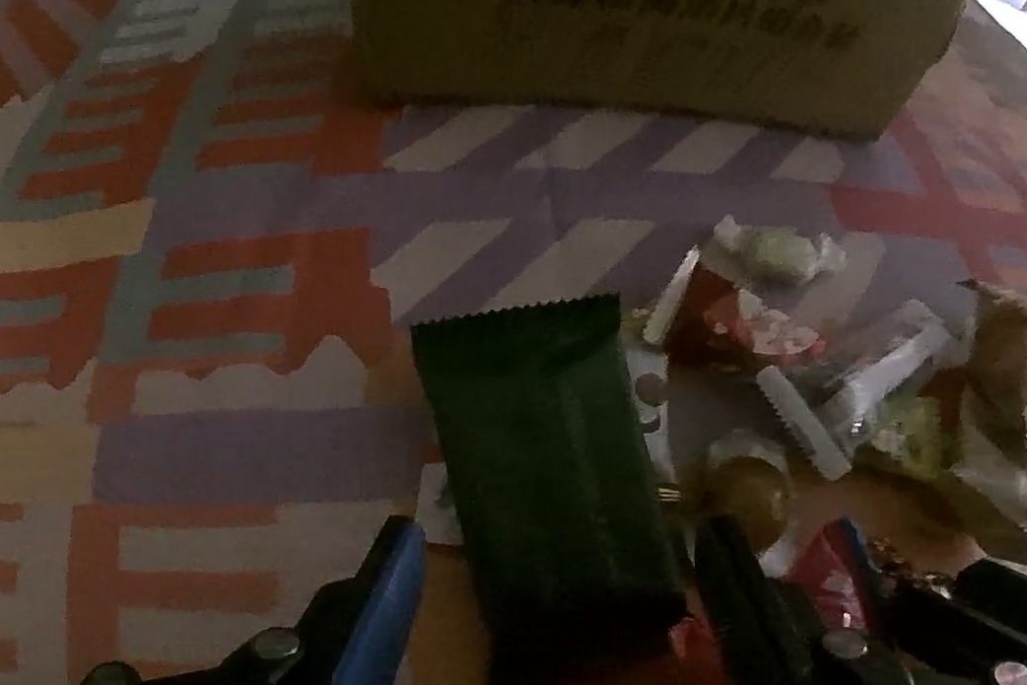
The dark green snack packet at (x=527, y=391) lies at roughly 5.7 inches from the camera.
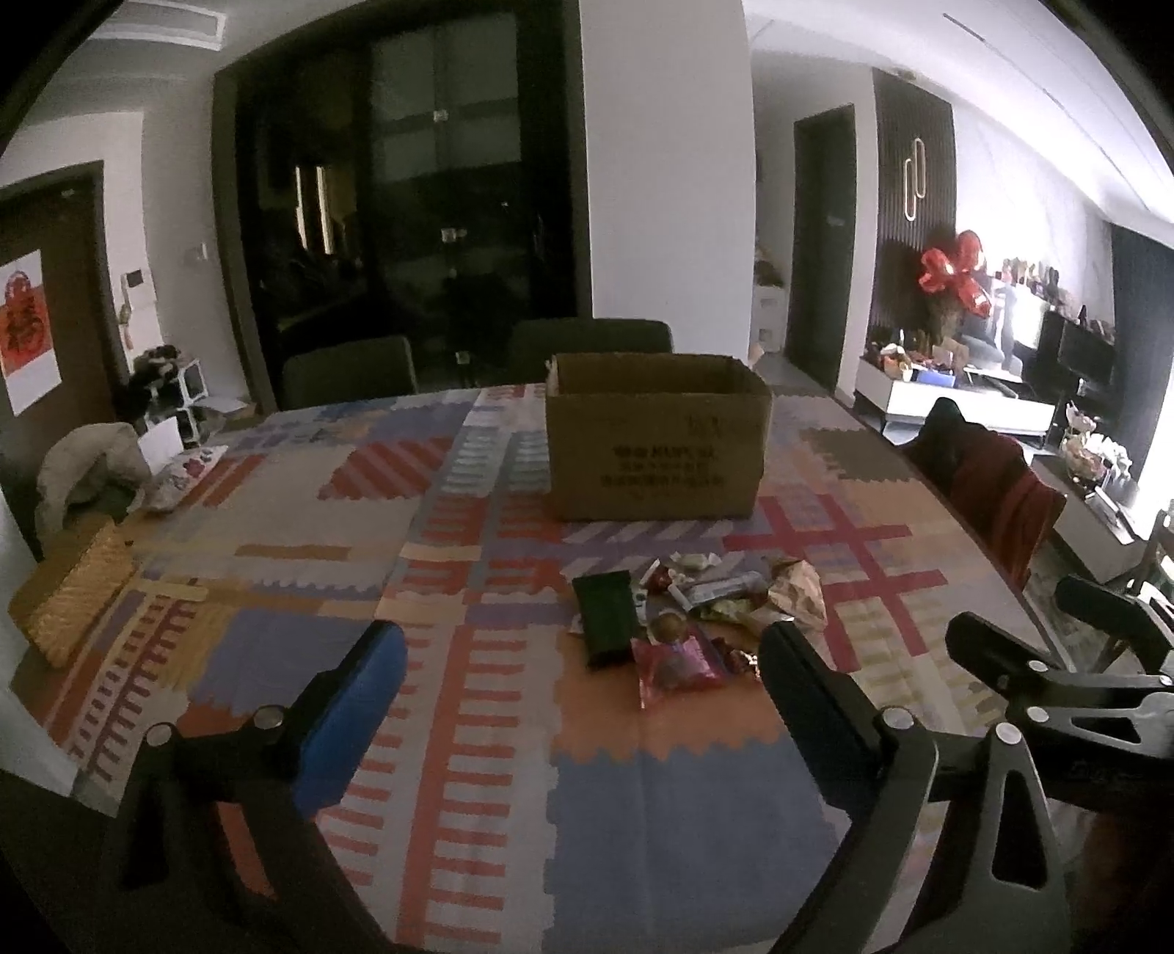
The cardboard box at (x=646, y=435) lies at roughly 17.5 inches from the camera.
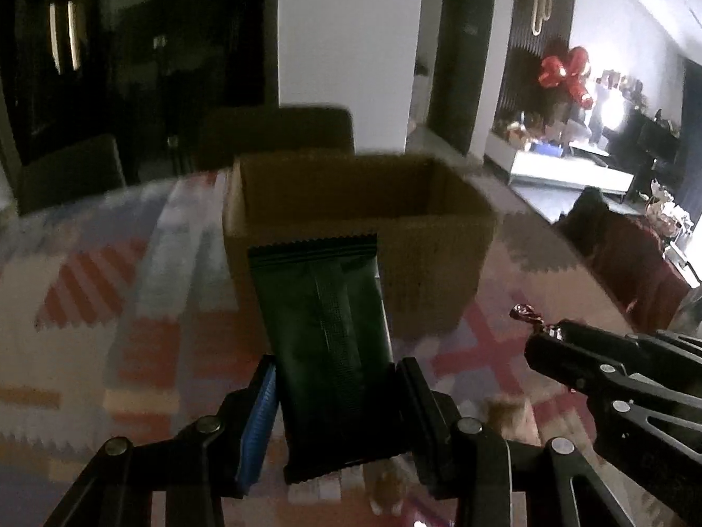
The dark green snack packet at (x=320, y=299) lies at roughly 4.7 inches from the camera.
